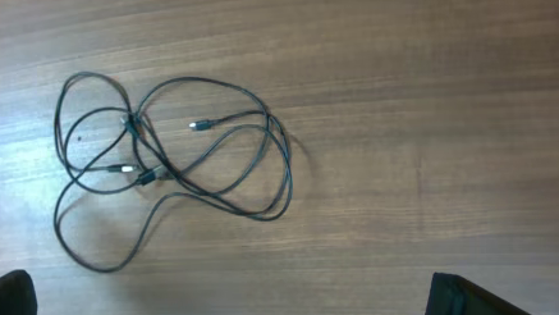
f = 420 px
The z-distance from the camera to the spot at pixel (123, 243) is 0.45 m.
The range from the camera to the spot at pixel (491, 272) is 0.43 m.
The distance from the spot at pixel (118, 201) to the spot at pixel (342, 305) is 0.27 m.
